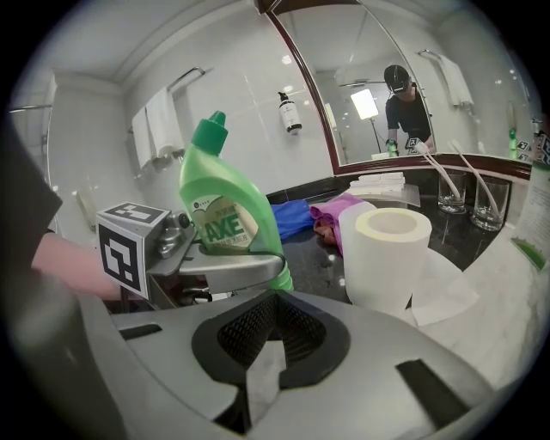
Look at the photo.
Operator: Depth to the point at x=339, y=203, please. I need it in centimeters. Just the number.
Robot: 29.9
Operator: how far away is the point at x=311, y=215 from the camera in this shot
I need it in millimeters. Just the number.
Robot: 343
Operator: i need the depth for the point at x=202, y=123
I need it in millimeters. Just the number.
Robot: 93
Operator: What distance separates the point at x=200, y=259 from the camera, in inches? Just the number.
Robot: 4.4
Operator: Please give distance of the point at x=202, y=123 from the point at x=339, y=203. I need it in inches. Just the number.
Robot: 12.0
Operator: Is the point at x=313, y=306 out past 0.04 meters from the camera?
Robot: Yes
